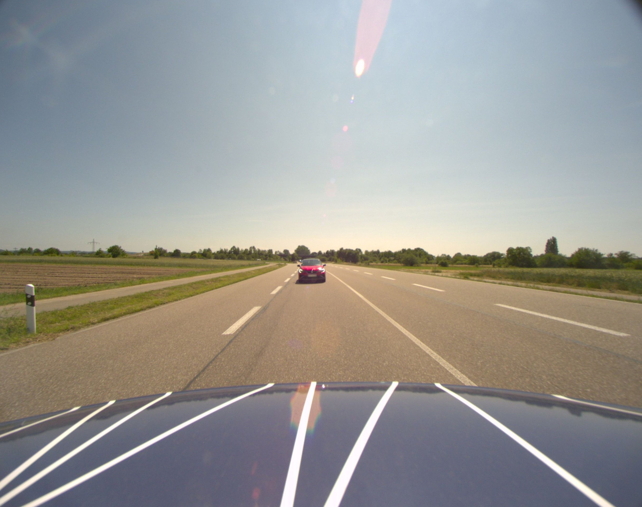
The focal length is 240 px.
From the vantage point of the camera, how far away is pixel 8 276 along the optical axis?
23522mm

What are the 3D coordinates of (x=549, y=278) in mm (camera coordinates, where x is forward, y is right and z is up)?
(20524, 18925, -2092)

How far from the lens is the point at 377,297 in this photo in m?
10.0

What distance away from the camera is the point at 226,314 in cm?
760

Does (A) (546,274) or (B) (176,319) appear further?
(A) (546,274)

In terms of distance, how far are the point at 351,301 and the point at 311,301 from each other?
5.00 ft

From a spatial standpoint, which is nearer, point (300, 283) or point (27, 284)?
point (300, 283)

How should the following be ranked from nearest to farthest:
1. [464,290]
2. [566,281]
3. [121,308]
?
[121,308] < [464,290] < [566,281]

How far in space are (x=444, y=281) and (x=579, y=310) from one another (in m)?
8.33

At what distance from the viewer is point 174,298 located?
11118 millimetres

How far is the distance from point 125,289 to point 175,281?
4774mm

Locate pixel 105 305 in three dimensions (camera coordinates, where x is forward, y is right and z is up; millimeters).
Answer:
(9117, -8456, -2023)

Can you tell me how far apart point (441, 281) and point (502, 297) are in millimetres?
6144

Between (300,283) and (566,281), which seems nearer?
(300,283)

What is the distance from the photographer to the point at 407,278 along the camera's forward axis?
18.0m

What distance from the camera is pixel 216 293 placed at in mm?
12413

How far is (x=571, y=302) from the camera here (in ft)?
26.7

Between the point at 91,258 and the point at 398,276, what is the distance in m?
74.3

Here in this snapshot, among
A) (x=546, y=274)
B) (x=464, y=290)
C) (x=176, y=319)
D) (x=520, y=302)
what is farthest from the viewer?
(x=546, y=274)

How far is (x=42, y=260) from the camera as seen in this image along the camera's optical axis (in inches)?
2099

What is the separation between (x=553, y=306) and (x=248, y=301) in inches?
414

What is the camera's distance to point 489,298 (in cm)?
922

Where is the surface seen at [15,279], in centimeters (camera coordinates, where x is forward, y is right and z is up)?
(2185, -2885, -246)
